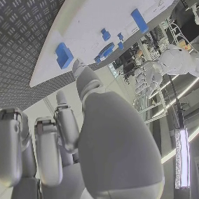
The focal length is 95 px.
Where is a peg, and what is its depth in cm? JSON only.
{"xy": [64, 54], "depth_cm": 12.2}
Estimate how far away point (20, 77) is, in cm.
12.7
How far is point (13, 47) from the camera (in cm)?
7.5
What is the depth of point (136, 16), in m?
0.129
